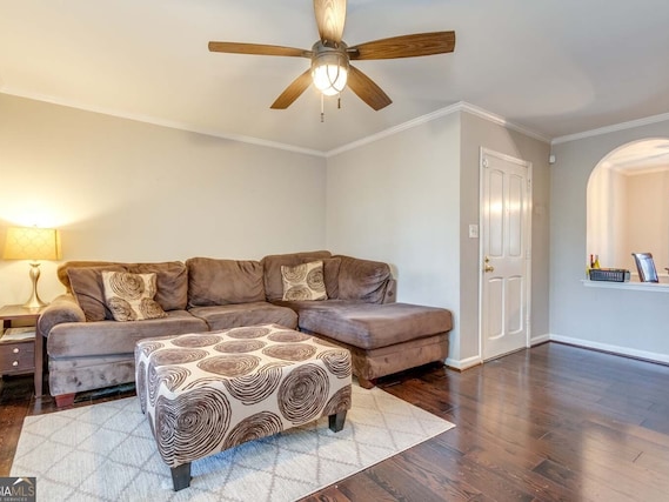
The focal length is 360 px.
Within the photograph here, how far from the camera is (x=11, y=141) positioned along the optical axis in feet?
10.3

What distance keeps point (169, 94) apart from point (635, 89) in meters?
3.93

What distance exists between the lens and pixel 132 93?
10.4 feet

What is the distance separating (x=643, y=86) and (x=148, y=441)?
4382 mm

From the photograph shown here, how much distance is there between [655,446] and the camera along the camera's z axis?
2.03 metres

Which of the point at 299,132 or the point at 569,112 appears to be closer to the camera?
the point at 569,112

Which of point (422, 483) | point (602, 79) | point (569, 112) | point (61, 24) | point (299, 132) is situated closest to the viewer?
point (422, 483)

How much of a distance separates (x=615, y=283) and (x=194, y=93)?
4.64m

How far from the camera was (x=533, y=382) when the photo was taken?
9.86ft

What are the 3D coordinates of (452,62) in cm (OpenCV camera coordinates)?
(83, -133, 256)

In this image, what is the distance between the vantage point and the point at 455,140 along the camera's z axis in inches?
132

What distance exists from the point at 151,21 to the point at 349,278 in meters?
2.91

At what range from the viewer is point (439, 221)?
3496 mm

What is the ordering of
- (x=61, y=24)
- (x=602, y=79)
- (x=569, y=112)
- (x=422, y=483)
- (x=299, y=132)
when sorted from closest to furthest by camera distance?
(x=422, y=483) → (x=61, y=24) → (x=602, y=79) → (x=569, y=112) → (x=299, y=132)

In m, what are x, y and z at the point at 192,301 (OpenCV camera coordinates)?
(-1.43, 0.51, 3.66)

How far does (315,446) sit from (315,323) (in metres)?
1.47

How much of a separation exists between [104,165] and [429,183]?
10.5 ft

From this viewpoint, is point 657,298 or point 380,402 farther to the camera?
point 657,298

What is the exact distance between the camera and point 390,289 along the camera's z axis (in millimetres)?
3882

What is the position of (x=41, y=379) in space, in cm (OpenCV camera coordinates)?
(-214, 94, 265)

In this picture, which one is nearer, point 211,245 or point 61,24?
point 61,24

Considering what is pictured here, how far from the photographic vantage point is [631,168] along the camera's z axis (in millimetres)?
5657

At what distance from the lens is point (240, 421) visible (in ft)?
5.79
